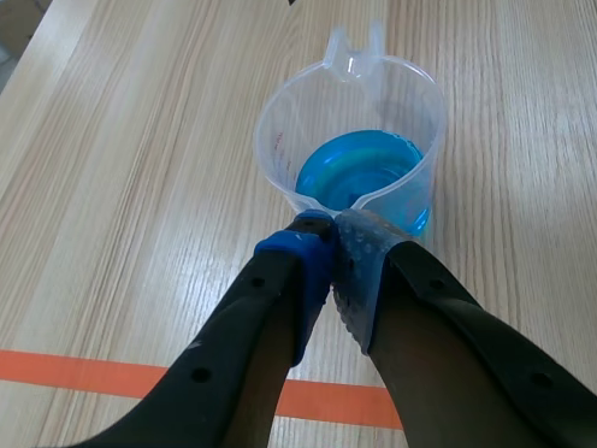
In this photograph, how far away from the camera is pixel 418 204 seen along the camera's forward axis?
0.241 metres

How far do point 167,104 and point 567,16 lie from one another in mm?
314

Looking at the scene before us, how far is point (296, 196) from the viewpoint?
0.211 meters

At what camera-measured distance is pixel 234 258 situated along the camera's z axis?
1.016ft

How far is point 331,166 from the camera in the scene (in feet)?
0.950

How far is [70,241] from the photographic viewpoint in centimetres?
35.6

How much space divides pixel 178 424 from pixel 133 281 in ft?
0.914

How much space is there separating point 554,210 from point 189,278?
8.85 inches

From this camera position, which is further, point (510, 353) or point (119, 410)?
point (119, 410)

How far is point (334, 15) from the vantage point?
41.1cm

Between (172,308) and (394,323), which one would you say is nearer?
(394,323)

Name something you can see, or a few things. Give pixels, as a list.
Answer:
- beaker (354, 139)

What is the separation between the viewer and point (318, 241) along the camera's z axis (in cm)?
11.3

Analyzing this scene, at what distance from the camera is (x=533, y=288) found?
250 millimetres

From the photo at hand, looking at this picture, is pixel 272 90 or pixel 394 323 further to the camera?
pixel 272 90

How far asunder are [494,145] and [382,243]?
22.6 cm

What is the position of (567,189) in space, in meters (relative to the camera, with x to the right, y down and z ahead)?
(0.155, -0.020, 0.274)

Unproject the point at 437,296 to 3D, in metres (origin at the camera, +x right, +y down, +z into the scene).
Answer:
(0.026, 0.014, 0.089)
